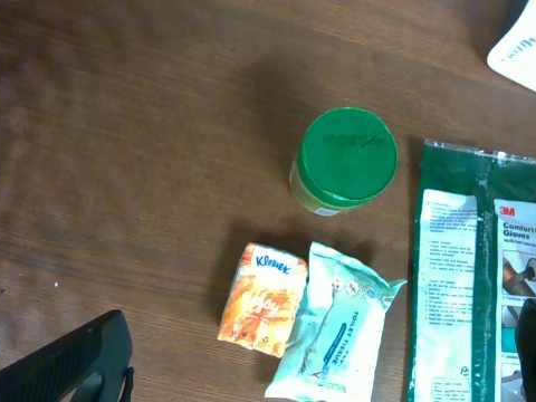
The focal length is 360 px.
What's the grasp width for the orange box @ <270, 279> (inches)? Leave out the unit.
2.0
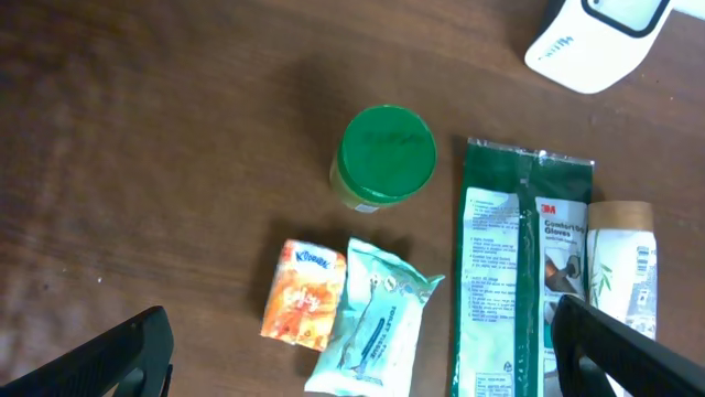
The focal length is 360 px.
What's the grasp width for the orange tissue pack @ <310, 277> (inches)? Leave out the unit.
2.0
